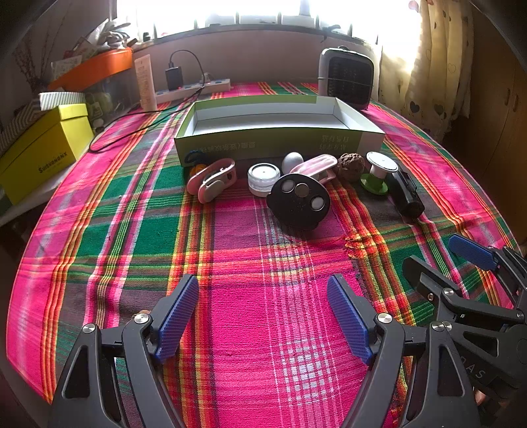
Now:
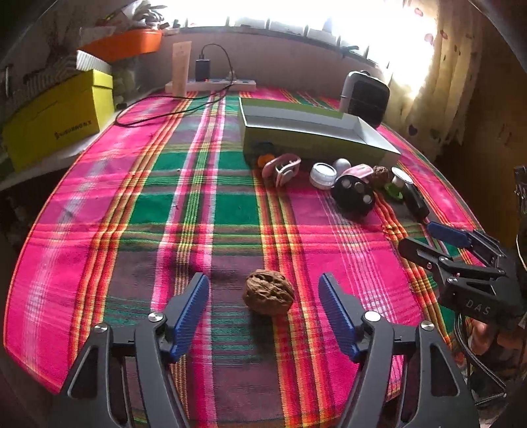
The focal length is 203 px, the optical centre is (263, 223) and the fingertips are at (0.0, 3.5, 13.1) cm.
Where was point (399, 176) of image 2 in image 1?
[376, 164]
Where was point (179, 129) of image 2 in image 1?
[136, 149]
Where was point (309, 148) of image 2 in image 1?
[253, 147]
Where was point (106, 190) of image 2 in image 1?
[67, 223]
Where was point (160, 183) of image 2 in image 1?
[103, 213]
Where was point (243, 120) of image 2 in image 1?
[188, 127]
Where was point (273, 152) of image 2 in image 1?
[205, 161]
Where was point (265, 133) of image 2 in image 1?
[197, 141]
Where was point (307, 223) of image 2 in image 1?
[227, 246]
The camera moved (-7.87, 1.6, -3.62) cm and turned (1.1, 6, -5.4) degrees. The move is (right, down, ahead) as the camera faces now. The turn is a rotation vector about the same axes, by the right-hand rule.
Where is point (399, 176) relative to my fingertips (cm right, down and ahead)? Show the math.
Same point in image 1: (376, 164)
Lens distortion: too large to triangulate
Depth ~ 20.4 cm
Right of the camera ~ 16.6 cm
Down from the camera ~ -5.7 cm
From the fingertips = (right, down, depth) - fingertips = (16.6, -5.7, 20.4) - (0.0, 3.5, 13.1) = (16.6, -9.2, 7.3) cm
Between the fingers? no
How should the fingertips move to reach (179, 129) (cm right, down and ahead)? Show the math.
Same point in image 1: (136, 149)
Lens distortion: too large to triangulate
Depth ~ 26.6 cm
Right of the camera ~ -12.7 cm
Down from the camera ~ -14.2 cm
From the fingertips = (right, down, depth) - fingertips = (-12.7, -14.2, 26.6) - (0.0, 3.5, 13.1) = (-12.7, -17.7, 13.5) cm
Between the fingers? no
